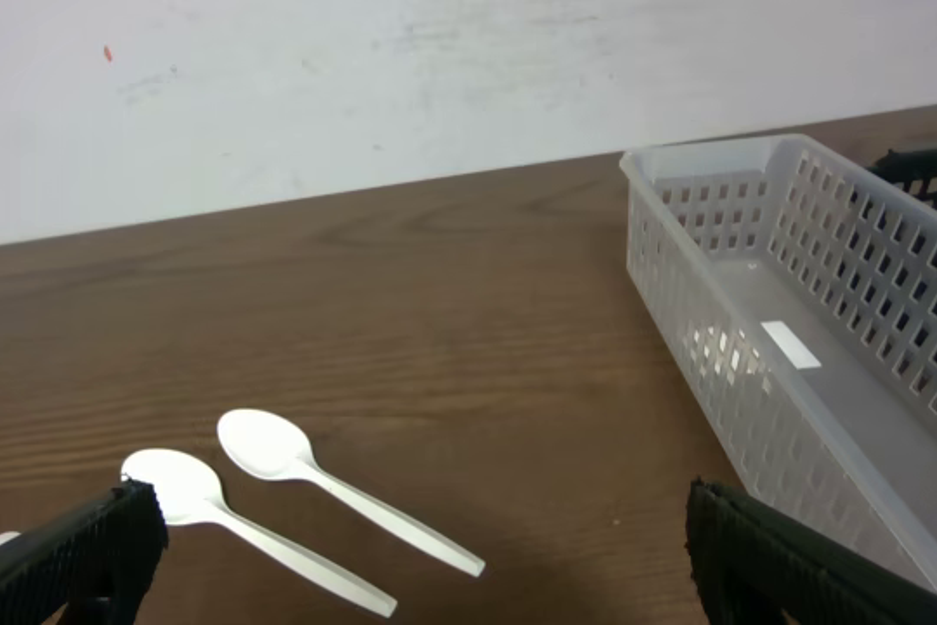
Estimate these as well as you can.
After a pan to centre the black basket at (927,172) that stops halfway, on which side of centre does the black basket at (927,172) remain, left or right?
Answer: Right.
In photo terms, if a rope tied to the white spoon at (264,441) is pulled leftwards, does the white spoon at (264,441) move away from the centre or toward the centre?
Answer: Away from the centre.
